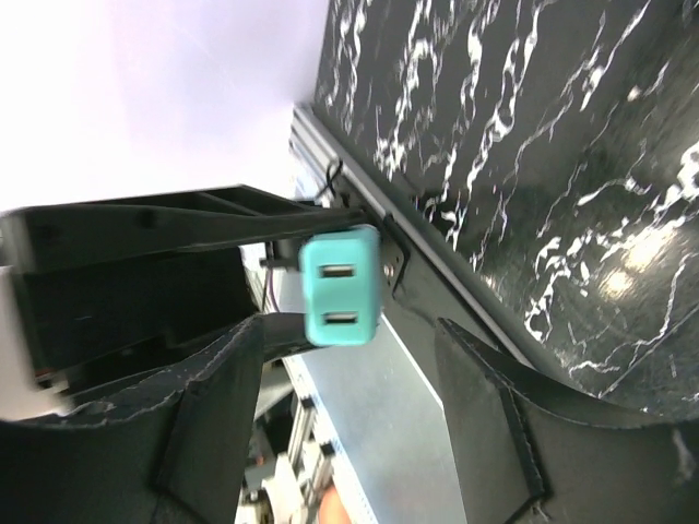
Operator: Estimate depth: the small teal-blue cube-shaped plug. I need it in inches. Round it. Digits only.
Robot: 6
